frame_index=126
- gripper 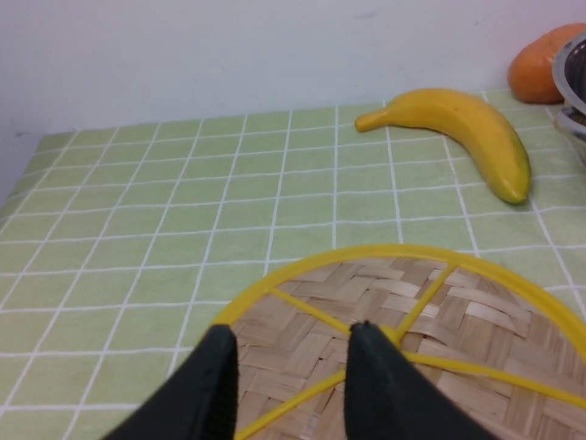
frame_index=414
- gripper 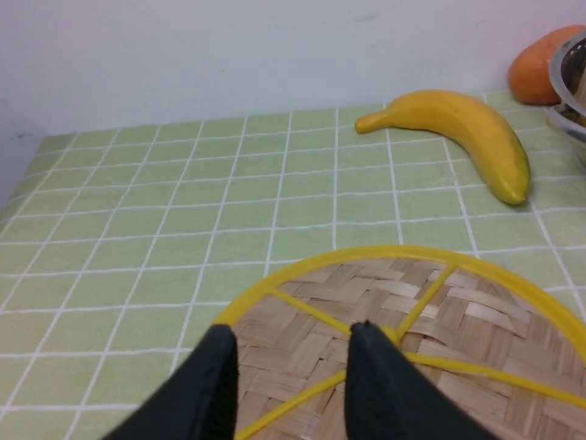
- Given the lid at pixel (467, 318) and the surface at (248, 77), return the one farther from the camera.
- The surface at (248, 77) is more distant.
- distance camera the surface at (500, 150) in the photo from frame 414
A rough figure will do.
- Estimated at 41 cm.
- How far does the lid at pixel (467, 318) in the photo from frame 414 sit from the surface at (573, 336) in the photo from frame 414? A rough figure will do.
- Roughly 5 cm in a straight line.
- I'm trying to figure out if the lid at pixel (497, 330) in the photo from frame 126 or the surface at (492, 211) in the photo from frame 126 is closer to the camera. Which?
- Closer: the lid at pixel (497, 330) in the photo from frame 126
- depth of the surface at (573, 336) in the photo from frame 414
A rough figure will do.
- 29 cm or so.
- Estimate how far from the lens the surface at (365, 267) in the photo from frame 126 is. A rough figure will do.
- I'd say 36 cm.
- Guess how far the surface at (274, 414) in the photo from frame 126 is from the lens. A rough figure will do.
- 27 cm or so.
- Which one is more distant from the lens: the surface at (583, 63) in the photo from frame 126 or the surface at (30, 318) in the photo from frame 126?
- Farther: the surface at (583, 63) in the photo from frame 126
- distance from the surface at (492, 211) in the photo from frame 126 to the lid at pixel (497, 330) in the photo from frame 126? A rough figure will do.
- That's roughly 12 cm.
